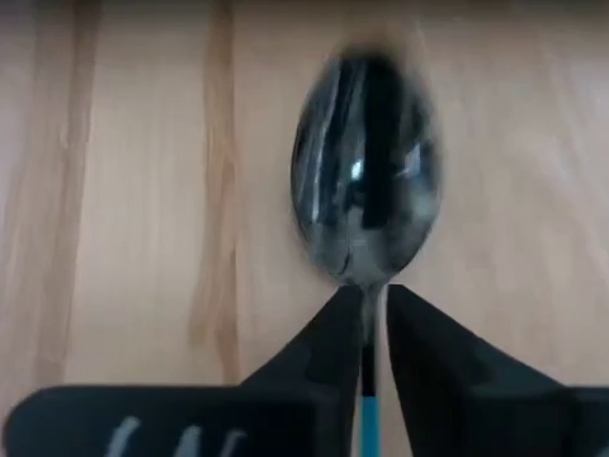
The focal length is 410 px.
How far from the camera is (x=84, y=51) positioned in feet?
0.494

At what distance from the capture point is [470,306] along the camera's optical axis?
0.401 feet

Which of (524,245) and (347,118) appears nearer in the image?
(347,118)

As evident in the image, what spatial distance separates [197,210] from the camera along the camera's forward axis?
0.132 meters

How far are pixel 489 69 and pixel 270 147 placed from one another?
3.41 inches

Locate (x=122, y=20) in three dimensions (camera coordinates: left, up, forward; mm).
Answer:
(67, 77, 155)

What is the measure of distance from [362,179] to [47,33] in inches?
5.21

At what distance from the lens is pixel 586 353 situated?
0.117 meters

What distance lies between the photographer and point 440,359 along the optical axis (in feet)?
0.209

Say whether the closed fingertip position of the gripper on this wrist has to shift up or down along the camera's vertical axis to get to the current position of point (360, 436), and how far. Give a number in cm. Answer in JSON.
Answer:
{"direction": "down", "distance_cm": 3.7}

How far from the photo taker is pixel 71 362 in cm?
11.9

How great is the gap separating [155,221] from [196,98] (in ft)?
0.151

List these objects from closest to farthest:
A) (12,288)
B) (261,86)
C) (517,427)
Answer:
(517,427)
(12,288)
(261,86)

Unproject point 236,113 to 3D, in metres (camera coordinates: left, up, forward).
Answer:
(0.023, 0.040, 0.143)

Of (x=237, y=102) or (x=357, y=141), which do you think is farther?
(x=237, y=102)

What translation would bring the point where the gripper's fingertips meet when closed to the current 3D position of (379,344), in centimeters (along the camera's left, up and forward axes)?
(-0.4, -1.3, 0.4)

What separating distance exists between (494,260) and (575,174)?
45 mm

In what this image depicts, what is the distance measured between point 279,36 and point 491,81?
80 millimetres

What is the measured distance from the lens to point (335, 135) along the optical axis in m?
0.105

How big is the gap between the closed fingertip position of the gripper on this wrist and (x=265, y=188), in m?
0.051

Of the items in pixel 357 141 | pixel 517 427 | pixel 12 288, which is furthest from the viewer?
pixel 12 288

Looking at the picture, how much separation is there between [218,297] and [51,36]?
11.5 cm

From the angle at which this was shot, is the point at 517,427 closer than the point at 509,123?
Yes

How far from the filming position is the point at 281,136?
14.0 centimetres

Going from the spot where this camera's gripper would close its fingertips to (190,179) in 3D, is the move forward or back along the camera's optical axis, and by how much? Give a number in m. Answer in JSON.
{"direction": "forward", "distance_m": 0.027}

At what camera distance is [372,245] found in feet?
0.341

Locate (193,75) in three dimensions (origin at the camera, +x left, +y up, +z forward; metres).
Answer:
(0.039, 0.054, 0.147)
